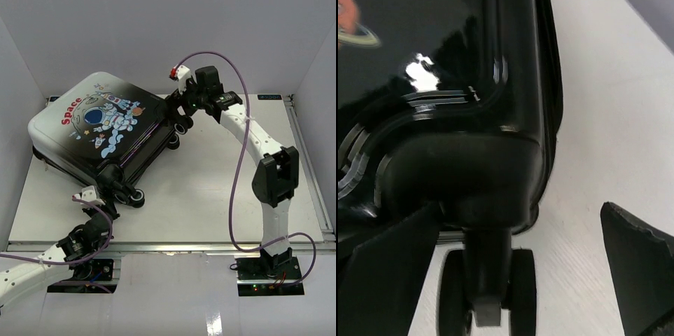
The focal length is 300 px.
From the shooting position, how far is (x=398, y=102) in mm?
140

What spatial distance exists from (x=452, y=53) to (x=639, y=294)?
126 mm

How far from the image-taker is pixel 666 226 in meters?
0.338

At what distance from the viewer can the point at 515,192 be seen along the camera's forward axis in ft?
0.433

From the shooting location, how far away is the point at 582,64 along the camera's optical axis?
1.235ft

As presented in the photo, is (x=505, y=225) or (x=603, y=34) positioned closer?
(x=505, y=225)

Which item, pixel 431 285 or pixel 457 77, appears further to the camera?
pixel 431 285

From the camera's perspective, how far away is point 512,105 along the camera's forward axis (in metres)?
0.133

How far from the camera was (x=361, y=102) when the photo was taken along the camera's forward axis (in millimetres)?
142

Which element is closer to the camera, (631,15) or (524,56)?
(524,56)

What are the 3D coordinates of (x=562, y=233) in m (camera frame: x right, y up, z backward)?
(0.067, -0.078, -0.345)

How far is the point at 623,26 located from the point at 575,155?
0.190m

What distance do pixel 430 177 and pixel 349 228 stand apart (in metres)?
0.047

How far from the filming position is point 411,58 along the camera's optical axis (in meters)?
0.142

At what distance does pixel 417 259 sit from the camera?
123mm

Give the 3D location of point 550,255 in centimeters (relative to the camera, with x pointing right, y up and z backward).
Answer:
(5.3, -10.3, -34.2)

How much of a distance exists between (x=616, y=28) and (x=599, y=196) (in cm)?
22.6

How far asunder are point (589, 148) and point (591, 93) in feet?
0.232

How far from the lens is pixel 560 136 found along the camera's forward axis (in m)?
0.363

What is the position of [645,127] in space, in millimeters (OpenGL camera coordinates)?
(177, 51, -359)

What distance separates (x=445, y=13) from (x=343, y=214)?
0.105 meters
